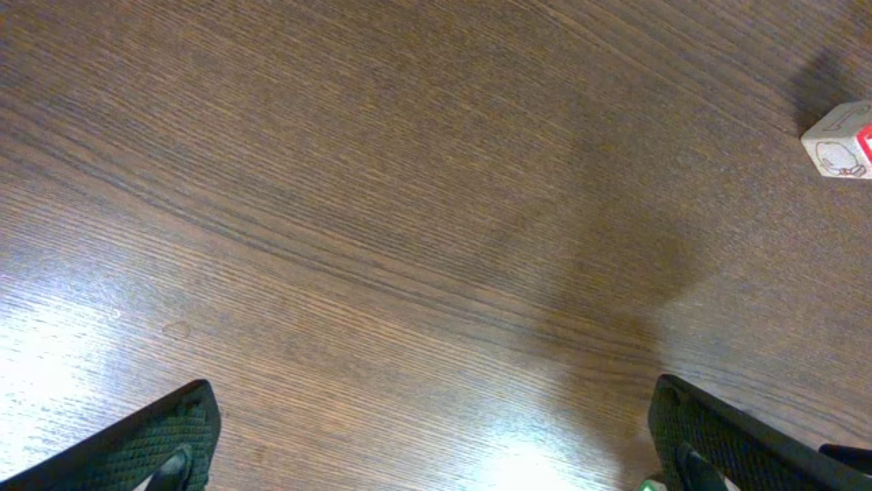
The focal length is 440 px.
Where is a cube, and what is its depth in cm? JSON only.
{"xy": [837, 141], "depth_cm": 23.1}
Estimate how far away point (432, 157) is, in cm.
23.0
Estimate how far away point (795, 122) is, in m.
0.249
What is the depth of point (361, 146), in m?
0.225
